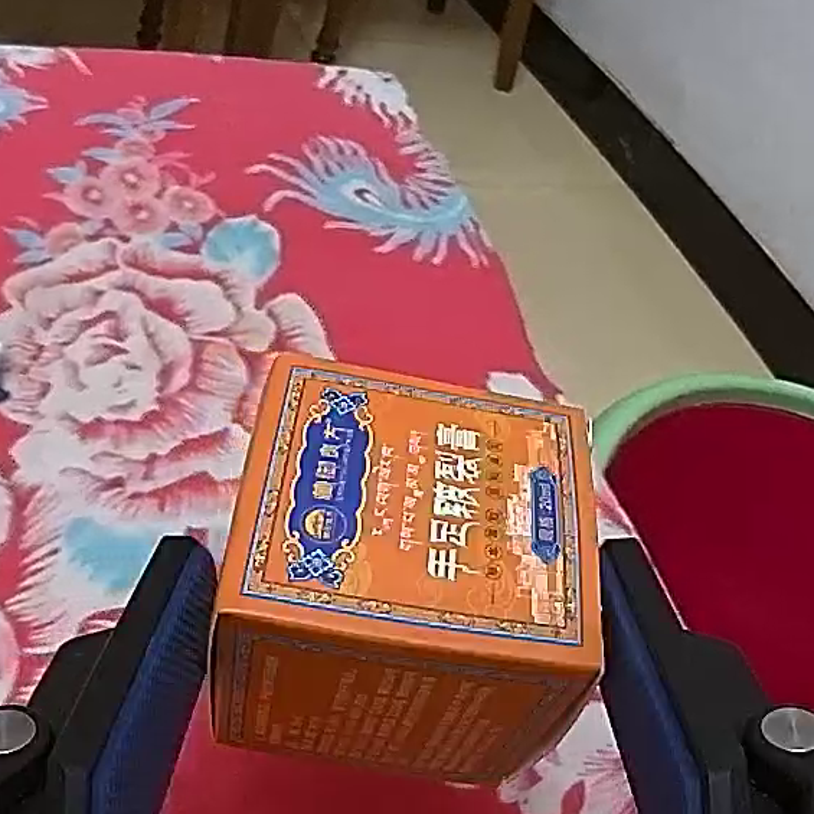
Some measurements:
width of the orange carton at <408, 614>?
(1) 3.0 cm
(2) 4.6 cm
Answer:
2
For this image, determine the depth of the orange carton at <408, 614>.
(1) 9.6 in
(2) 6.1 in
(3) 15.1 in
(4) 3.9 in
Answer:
4
